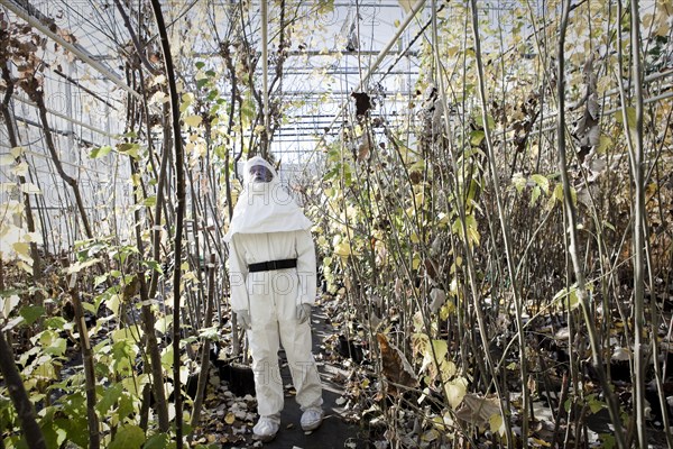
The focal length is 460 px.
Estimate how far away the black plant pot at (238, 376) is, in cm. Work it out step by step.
Endpoints: (219, 376), (253, 376)
Actual size ≈ 22.9 cm
Size in pixels = 253 − 219 = 34 px
Distance from the camera = focal length × actual size ÷ size in pixels = 460 × 22.9 ÷ 34 = 309.8 cm
